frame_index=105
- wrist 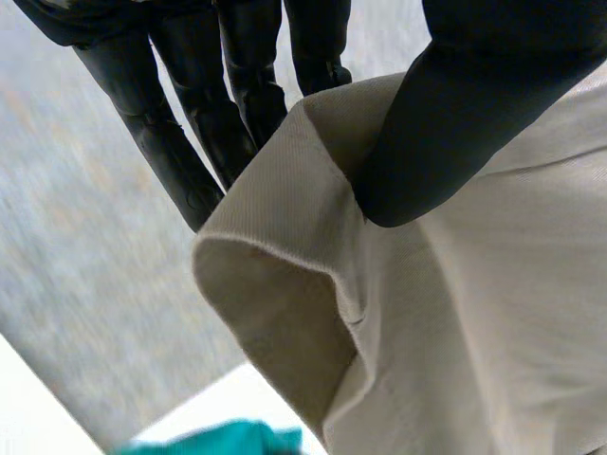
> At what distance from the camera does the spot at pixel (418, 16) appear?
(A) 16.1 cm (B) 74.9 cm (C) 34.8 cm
B
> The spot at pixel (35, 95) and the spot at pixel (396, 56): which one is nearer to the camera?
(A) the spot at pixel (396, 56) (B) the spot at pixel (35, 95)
B
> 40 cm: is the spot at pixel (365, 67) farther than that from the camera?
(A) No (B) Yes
B
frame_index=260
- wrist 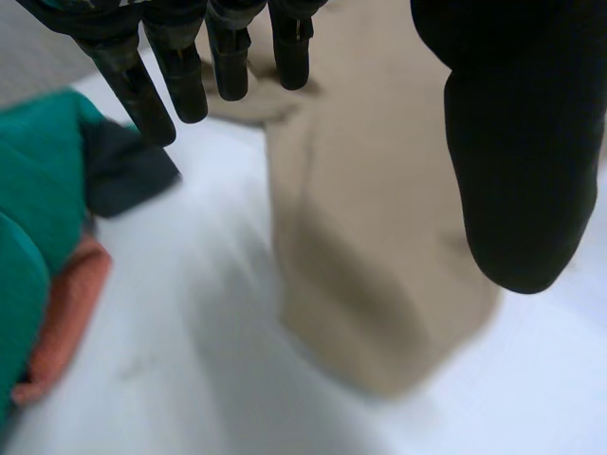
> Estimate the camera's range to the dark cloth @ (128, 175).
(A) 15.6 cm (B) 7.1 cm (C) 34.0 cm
C
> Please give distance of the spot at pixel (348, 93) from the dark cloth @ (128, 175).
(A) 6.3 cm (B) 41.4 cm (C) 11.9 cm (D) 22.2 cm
D
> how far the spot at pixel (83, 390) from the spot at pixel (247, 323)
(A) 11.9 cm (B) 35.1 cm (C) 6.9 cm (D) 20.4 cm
A
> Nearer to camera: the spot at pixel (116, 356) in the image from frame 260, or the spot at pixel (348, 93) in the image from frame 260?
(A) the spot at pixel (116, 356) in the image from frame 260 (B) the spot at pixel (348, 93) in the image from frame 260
A
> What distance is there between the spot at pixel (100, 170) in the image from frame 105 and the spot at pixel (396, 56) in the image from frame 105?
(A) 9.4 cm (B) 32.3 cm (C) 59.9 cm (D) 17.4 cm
C
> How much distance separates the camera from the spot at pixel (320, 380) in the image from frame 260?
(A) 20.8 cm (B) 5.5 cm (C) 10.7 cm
A
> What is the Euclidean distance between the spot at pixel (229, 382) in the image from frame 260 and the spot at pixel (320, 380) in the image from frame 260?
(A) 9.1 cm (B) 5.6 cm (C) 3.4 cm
B
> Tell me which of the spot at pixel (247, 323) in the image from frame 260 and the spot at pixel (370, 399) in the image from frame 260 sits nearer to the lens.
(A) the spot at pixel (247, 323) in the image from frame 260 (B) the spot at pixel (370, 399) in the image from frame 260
B
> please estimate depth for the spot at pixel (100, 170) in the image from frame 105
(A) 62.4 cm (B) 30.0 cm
A
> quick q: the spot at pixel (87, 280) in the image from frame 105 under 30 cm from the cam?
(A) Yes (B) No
B
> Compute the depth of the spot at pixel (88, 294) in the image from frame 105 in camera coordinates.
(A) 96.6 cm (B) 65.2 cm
B
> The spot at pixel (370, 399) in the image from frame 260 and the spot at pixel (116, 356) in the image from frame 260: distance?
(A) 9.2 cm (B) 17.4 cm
B
